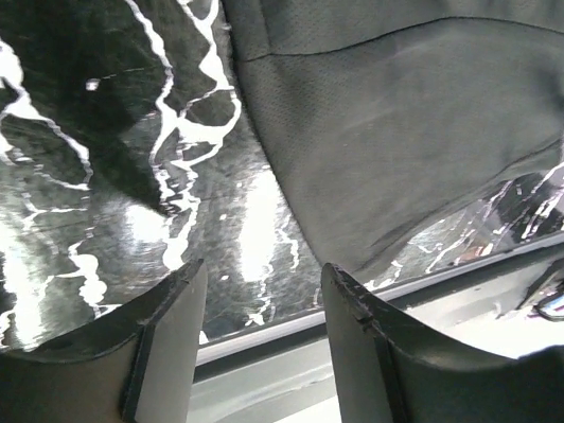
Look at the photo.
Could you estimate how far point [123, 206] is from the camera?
Maybe 13.6 centimetres.

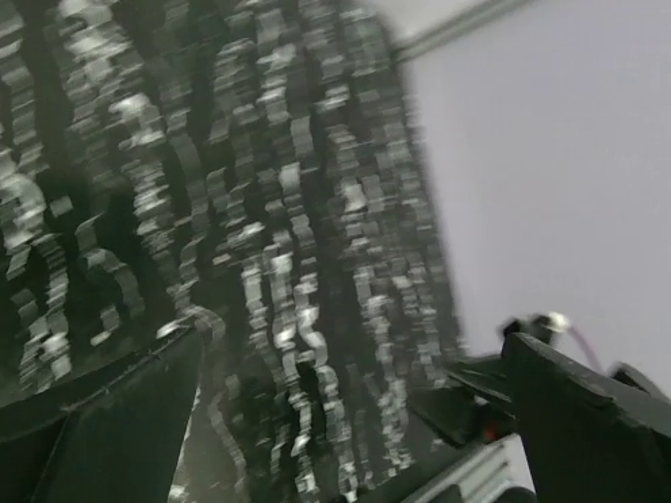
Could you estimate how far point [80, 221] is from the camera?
Maybe 38.0 centimetres.

